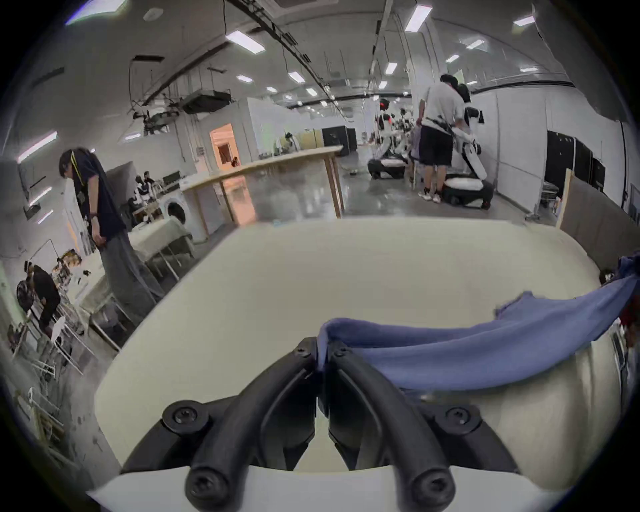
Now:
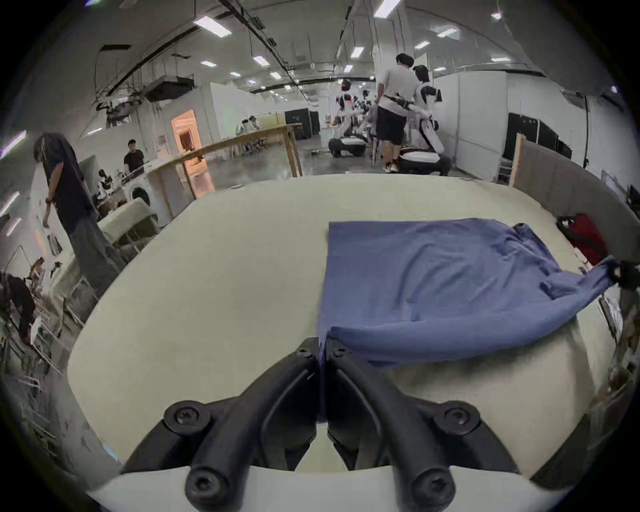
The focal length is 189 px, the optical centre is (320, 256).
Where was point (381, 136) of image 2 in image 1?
[424, 161]
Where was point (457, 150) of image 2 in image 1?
[498, 173]
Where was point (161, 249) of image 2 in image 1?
[192, 298]
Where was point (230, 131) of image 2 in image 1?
[268, 146]
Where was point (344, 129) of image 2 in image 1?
[384, 150]
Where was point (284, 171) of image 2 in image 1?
[323, 190]
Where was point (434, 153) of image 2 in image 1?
[477, 179]
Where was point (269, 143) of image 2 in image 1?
[306, 159]
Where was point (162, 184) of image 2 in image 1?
[198, 203]
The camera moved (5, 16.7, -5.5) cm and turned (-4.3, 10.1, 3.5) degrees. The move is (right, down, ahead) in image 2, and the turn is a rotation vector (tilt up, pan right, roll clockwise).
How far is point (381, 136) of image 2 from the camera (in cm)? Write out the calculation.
In image 1: (424, 161)
Lens distortion: too large to triangulate
Depth ~ 204.8 cm
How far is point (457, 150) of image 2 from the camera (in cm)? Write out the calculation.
In image 1: (498, 173)
Lens distortion: too large to triangulate
Depth ~ 233.2 cm
